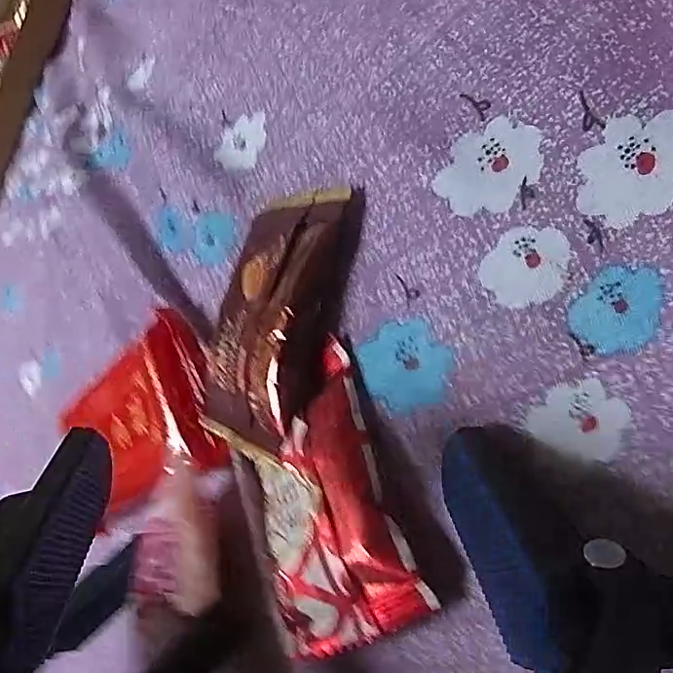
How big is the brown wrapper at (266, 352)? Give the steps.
True span ≈ 7.4 cm
Edge pixels: (246, 449), (301, 195)
Span in pixels = sqrt((301 - 246)^2 + (449 - 195)^2) = 260 px
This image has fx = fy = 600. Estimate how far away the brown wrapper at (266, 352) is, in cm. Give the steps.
Distance from the camera = focal length * true span / span in pixels = 600 * 7.4 / 260 = 17.1 cm
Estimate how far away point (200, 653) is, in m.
0.145
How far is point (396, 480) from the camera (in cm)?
13.2
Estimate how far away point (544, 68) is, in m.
0.118
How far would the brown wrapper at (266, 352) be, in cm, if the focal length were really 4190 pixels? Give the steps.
Distance from the camera = focal length * true span / span in pixels = 4190 * 7.4 / 260 = 119.3 cm
